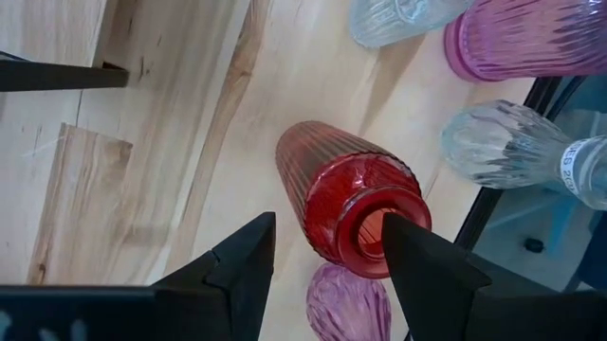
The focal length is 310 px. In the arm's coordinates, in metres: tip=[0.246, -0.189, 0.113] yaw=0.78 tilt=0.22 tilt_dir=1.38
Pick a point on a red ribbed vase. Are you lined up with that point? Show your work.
Red ribbed vase: at (351, 193)
Spot straight below the gripper: (332, 224)
Error right in the image ≈ 0.008 m
Error up in the image ≈ 0.011 m
Image right, in the arm's axes = (cos(yaw), sin(yaw)) = (cos(0.78), sin(0.78)) = (0.711, 0.703)
Image up, in the arm's axes = (-sin(yaw), cos(yaw)) = (-0.703, 0.711)
Move = error right · image right + error up · image up = 0.008 · (0.711, 0.703) + 0.011 · (-0.703, 0.711) = (-0.002, 0.013) m
Target = tip + move = (0.246, -0.189) + (-0.002, 0.013) = (0.244, -0.176) m
Distance to move = √((-0.002)² + 0.013²) = 0.013 m
Lined up (within 0.02 m)? 0.013 < 0.02, so yes
